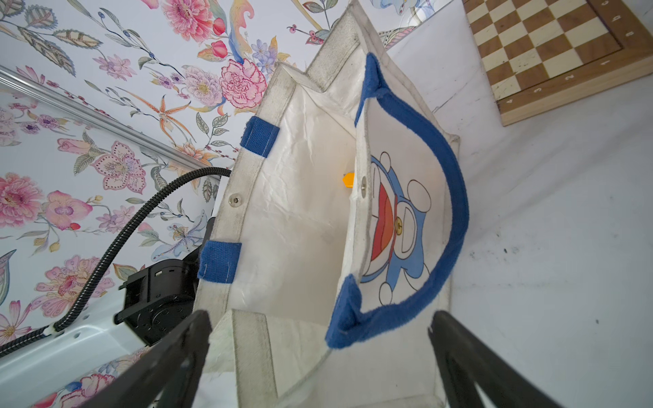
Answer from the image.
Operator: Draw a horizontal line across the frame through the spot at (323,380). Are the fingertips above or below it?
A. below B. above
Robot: B
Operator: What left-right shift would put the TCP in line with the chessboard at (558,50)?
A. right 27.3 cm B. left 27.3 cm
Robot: A
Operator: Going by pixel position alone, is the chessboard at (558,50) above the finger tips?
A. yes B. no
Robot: A
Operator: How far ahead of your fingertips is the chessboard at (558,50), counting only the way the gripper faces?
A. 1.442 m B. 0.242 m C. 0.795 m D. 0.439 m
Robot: B
